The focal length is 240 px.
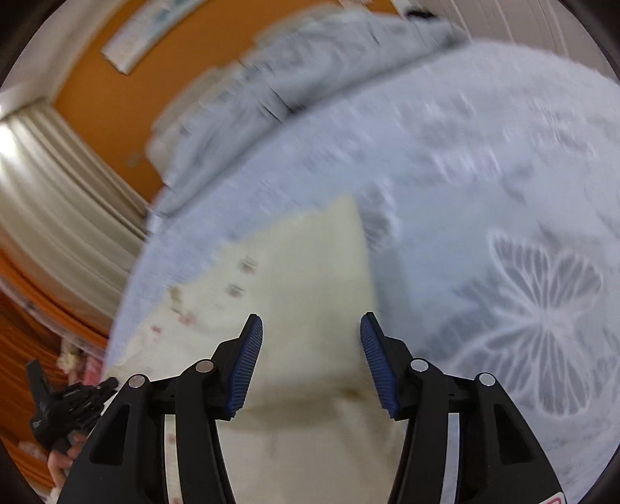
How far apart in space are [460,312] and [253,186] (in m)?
0.47

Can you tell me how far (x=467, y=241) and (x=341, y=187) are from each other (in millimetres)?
187

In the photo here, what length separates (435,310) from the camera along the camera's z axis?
0.523 ft

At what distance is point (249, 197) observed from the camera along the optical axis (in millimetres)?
479

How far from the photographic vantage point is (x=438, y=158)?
241 mm

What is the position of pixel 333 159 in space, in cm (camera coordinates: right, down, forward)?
(3.6, -16.7, 37.1)

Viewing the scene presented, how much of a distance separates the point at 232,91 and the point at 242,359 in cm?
131.7

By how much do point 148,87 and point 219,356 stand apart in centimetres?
203.5

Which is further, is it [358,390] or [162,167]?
[162,167]

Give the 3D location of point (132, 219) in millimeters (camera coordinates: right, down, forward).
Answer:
(-1351, -314, 1433)

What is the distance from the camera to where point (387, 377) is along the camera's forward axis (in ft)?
0.26

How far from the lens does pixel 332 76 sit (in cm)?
52.7

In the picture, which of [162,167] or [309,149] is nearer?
[309,149]

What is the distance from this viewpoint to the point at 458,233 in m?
0.18

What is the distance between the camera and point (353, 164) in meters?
0.33

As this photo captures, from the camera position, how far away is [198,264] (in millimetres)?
444

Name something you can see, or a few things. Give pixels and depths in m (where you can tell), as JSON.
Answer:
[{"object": "pale blue sheet", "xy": [504, 194], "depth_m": 0.166}, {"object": "cardigan", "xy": [310, 271]}]

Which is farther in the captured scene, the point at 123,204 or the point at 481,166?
the point at 123,204
